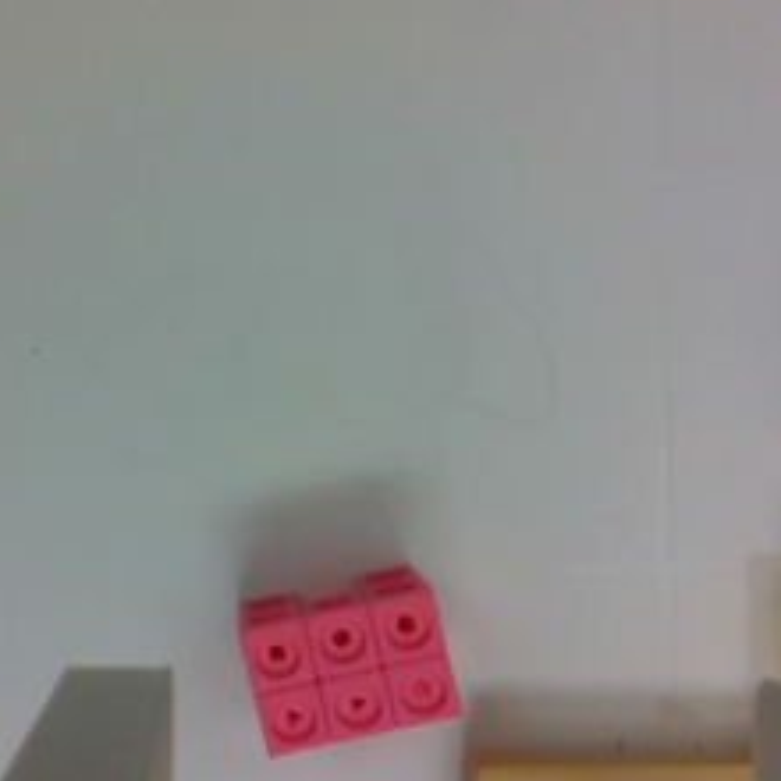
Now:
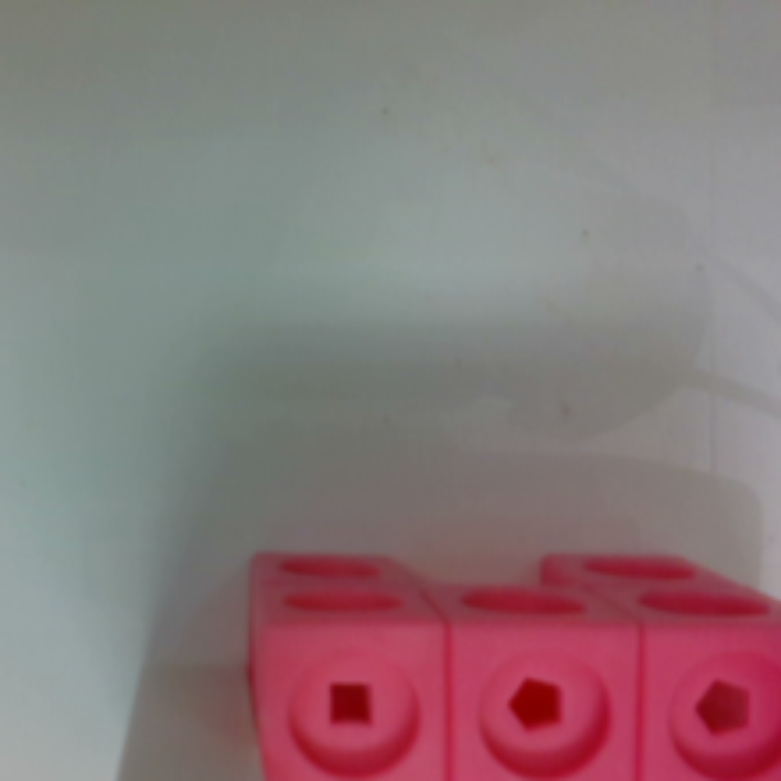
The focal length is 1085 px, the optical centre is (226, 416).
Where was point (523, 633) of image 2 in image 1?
[349, 615]
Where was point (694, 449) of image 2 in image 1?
[438, 540]
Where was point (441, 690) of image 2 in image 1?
[322, 635]
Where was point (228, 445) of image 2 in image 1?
[247, 543]
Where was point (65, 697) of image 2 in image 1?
[182, 648]
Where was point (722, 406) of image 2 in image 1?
[449, 522]
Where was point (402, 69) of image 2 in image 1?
[314, 389]
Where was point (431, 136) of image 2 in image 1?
[326, 416]
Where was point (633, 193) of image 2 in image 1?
[409, 437]
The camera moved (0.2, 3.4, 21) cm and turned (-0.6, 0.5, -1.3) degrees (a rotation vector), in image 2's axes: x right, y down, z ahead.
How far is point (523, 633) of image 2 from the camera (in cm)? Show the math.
In image 1: (349, 615)
Lens distortion: small
Without the rotation = (349, 615) rotated by (0.6, -0.5, 1.3) degrees = (335, 606)
Parallax in x = 335 − 523 = -188 px
Pixels from centre = 335 − 226 = 109 px
Depth = (focal length × move right − pixels from centre × move ahead) / parallax = (1085 × 0.2 − 109 × 21) / (-188) = (217 − 2289) / (-188) = -2072 / (-188) = 11.0 cm
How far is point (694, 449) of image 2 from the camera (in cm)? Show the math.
In image 1: (438, 540)
Lens distortion: small
Without the rotation = (438, 540) rotated by (0.6, -0.5, 1.3) degrees = (425, 533)
Parallax in x = 425 − 694 = -269 px
Pixels from centre = 425 − 226 = 199 px
Depth = (focal length × move right − pixels from centre × move ahead) / parallax = (1085 × 0.2 − 199 × 21) / (-269) = (217 − 4179) / (-269) = -3962 / (-269) = 14.7 cm
